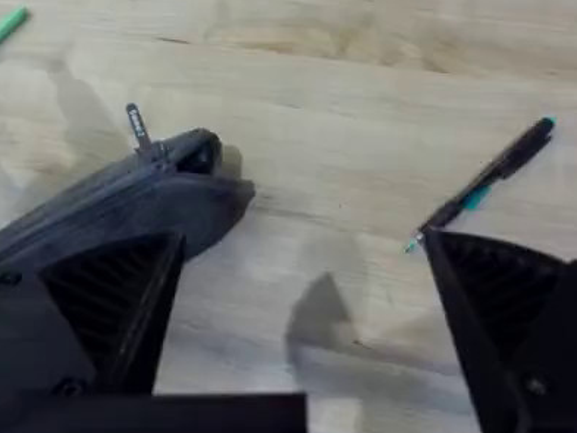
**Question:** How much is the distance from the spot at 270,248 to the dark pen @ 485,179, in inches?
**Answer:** Around 6.6 in

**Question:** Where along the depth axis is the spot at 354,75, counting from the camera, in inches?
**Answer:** Around 16.9 in

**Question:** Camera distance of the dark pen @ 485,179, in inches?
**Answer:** Around 15.4 in

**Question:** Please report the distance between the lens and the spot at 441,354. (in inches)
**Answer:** Around 15.0 in

